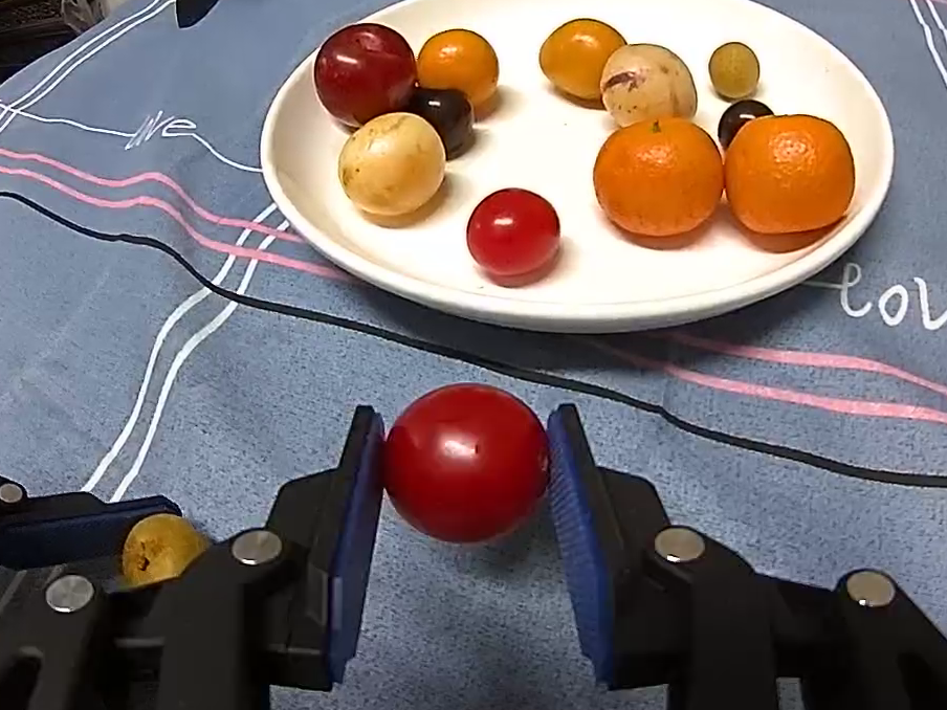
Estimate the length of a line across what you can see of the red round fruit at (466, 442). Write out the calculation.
Actual span ≈ 3.0 cm
Edge pixels: (466, 383), (466, 544)
Span in the image = 544 − 383 = 161 px
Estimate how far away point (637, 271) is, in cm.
20.6
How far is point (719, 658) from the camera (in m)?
0.06
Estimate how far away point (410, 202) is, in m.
0.22
